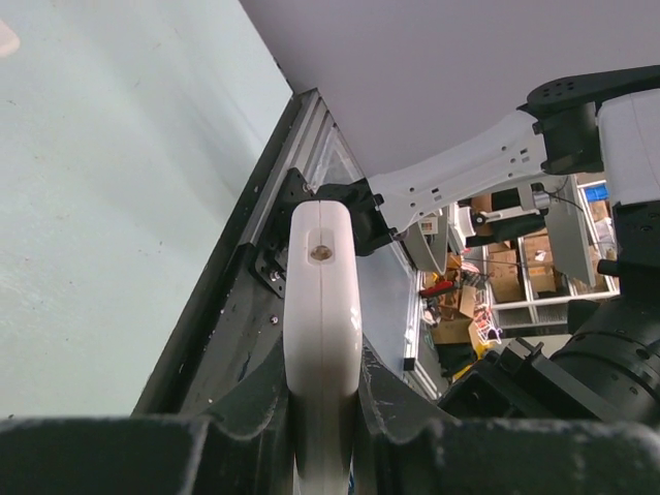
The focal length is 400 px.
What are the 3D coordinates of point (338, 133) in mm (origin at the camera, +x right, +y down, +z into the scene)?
(15, -211, 752)

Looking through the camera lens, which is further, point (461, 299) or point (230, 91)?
point (461, 299)

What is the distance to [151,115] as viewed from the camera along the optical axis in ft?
1.308

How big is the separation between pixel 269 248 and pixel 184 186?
0.129m

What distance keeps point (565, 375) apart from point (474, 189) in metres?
0.280

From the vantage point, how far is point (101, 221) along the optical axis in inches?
13.30

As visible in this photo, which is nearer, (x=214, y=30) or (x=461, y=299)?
(x=214, y=30)

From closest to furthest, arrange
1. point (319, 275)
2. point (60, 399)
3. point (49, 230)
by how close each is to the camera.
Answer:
point (60, 399)
point (319, 275)
point (49, 230)

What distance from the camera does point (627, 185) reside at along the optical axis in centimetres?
29.5

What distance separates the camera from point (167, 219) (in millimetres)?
397

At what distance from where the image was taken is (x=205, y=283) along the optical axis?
0.429 meters

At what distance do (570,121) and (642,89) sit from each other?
0.060 meters

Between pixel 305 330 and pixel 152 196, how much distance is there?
343 millimetres

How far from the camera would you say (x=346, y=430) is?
0.104 meters

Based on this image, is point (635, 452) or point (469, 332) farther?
point (469, 332)

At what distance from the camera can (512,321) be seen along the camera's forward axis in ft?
8.122

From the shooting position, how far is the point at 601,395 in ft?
0.624

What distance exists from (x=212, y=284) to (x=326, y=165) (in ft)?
1.068

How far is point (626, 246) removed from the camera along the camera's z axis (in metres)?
0.249

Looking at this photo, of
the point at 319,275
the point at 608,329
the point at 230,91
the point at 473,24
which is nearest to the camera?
the point at 319,275

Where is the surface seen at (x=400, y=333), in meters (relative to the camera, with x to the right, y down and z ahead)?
(0.139, 0.170, 0.797)

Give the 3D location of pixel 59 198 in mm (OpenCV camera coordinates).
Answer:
(-209, -37, 311)

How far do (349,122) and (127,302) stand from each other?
21.10 inches
